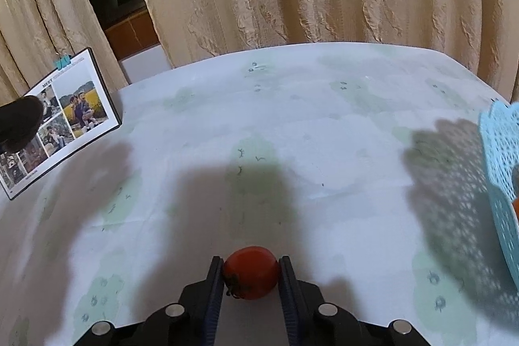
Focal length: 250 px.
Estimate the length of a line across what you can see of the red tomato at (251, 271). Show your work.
True size: about 2.5 cm
Endpoints: (246, 247), (257, 298)
Size in pixels = sqrt((257 - 246)^2 + (298 - 247)^2) = 52 px
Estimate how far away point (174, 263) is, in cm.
15.0
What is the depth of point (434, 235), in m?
0.117
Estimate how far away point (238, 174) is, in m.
0.188
